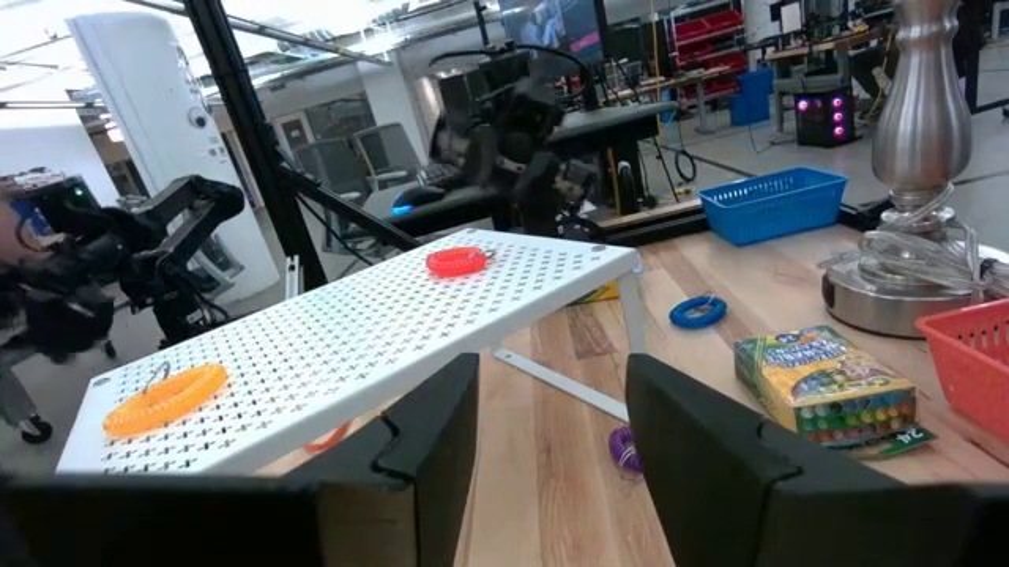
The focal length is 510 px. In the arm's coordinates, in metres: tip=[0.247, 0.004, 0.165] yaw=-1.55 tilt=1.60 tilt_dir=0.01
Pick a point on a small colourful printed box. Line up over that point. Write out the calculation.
Small colourful printed box: pixel (831, 394)
Where the gripper would land: below the image
Gap right in the image: about 0.158 m
Gap up in the image: about 0.176 m
Image right, in the arm's axes = (cos(yaw), sin(yaw)) = (cos(-1.55), sin(-1.55)) = (0.021, -1.000)
Image up, in the arm's axes = (-sin(yaw), cos(yaw)) = (1.000, 0.021)
Move = gap right * image right + gap up * image up = 0.158 * (0.021, -1.000) + 0.176 * (1.000, 0.021) = (0.179, -0.154) m
New position = tip + move = (0.247, 0.004) + (0.179, -0.154) = (0.426, -0.150) m
Distance to move = sqrt(0.179^2 + (-0.154)^2) = 0.236 m
Lined up already (within 0.02 m)? 0.236 >= 0.02, so no
